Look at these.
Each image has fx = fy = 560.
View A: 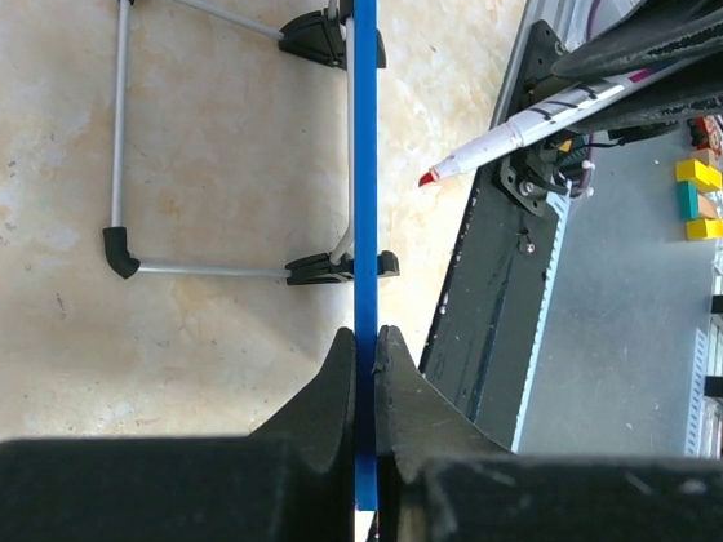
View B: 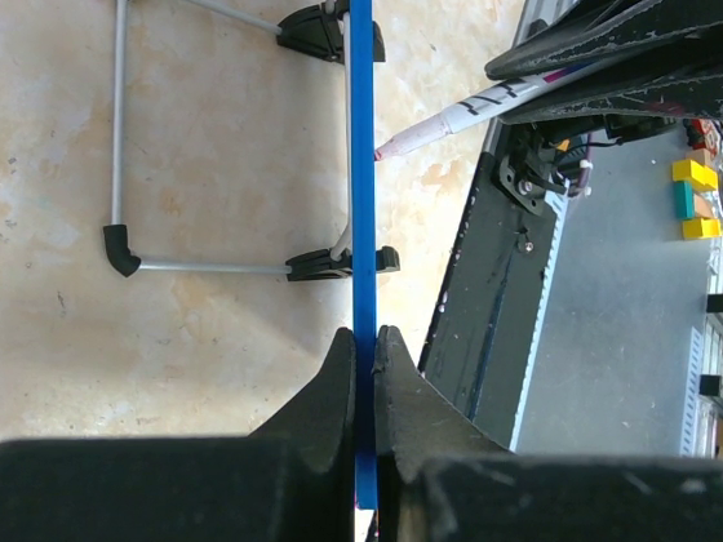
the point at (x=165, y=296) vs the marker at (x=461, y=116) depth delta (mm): 88
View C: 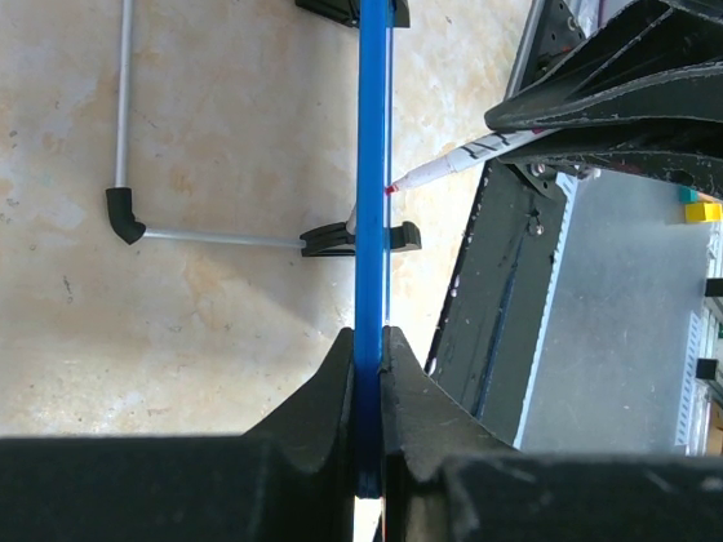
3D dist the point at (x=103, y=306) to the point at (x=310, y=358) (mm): 119
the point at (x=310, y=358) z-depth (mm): 325
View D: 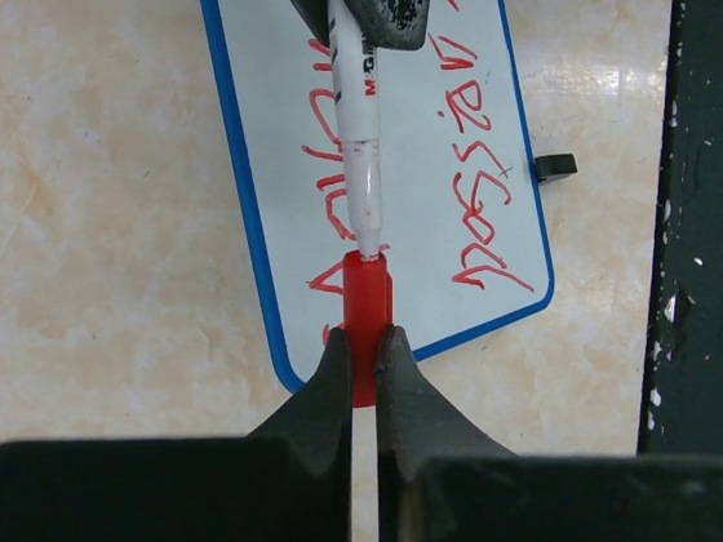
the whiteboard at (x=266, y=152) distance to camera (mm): 226
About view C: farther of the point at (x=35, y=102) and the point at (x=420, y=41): point at (x=420, y=41)
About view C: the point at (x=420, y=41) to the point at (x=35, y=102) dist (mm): 265
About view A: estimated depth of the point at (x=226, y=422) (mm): 305
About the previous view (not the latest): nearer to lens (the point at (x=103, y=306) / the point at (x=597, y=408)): point at (x=103, y=306)
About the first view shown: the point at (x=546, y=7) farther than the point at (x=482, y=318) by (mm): 118
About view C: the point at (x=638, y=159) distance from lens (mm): 209
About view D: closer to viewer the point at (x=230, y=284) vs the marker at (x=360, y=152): marker at (x=360, y=152)
